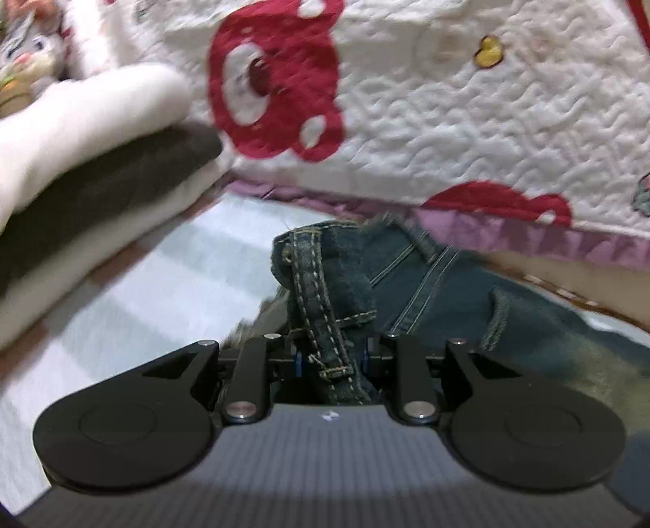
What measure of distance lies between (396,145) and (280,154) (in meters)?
0.140

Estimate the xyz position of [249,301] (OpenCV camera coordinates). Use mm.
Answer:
(-70, 45, 266)

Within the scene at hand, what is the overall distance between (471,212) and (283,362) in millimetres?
294

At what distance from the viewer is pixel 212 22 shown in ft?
0.997

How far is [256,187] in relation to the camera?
383 mm

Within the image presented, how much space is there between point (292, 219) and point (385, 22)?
0.861 feet

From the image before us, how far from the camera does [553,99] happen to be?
0.231 m

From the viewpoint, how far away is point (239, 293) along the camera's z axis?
273 mm

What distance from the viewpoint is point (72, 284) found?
7.44 inches

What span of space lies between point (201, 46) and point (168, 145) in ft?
0.556

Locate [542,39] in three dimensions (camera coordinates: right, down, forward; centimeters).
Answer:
(23.5, -23.3, 20.4)

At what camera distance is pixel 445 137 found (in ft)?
0.959

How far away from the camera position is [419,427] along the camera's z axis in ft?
0.180

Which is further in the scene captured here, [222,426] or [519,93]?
[519,93]

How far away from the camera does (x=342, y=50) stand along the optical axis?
280mm

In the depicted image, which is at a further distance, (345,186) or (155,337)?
(345,186)

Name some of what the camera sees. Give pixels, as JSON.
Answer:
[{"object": "jeans", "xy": [325, 293]}]
